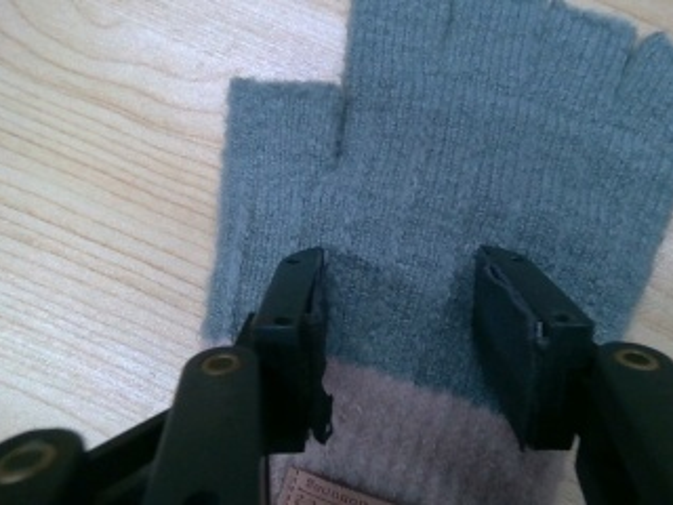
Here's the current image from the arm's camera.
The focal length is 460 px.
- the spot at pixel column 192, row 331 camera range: 5in
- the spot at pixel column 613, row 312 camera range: 4in
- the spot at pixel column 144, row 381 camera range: 5in
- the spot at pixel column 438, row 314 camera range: 4in
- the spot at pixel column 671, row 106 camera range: 4in
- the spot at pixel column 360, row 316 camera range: 4in
